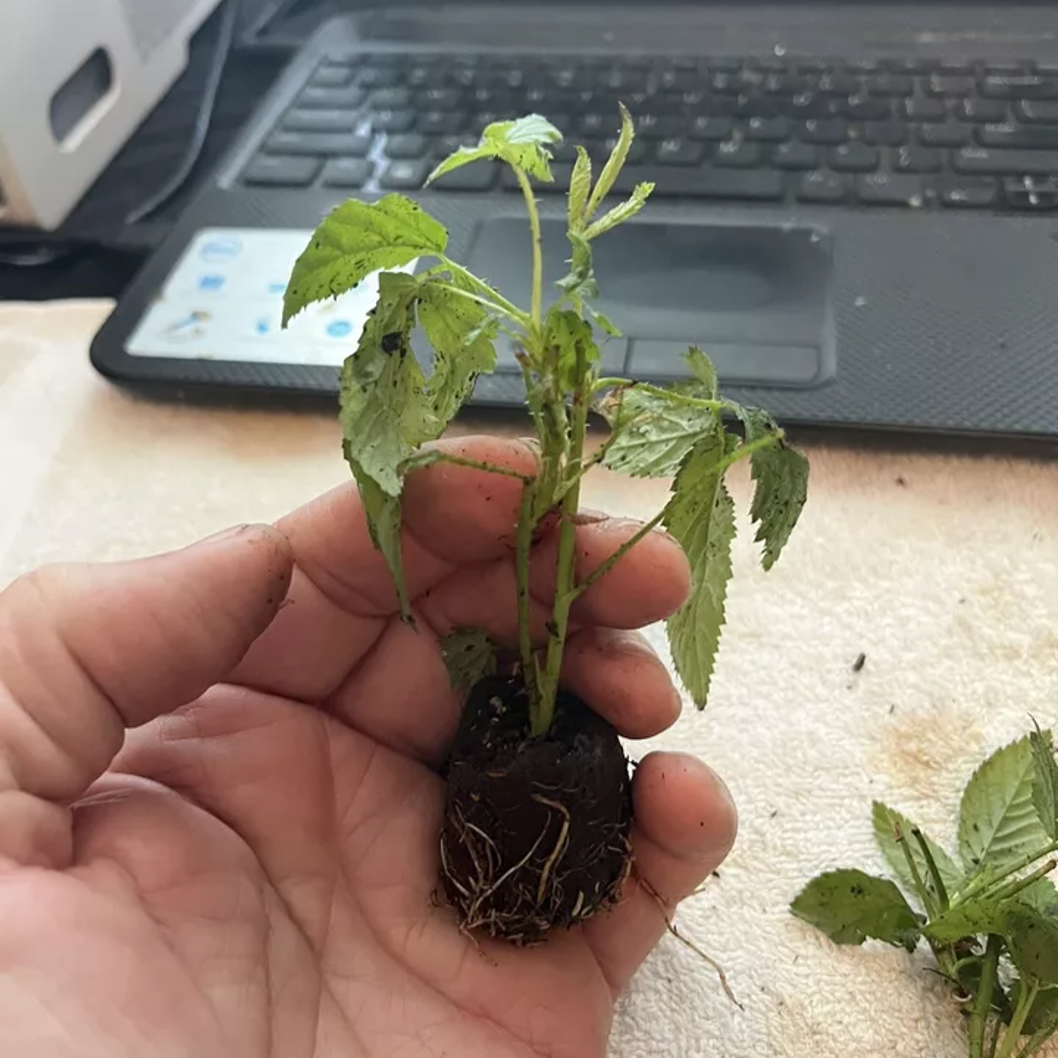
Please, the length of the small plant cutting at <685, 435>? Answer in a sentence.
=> End to end, the small plant cutting at <685, 435> spans about 125 millimeters.
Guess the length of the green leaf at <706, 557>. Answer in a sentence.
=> Measured along its longest side, the green leaf at <706, 557> is about 43 millimeters.
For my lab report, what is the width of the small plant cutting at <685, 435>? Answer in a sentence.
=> The width of the small plant cutting at <685, 435> is 68 millimeters.
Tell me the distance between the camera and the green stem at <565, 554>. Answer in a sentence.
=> Along the camera's viewing axis, the green stem at <565, 554> is 293 millimeters out.
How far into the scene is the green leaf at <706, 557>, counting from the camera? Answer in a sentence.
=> The range from the camera to the green leaf at <706, 557> is 299 millimeters.
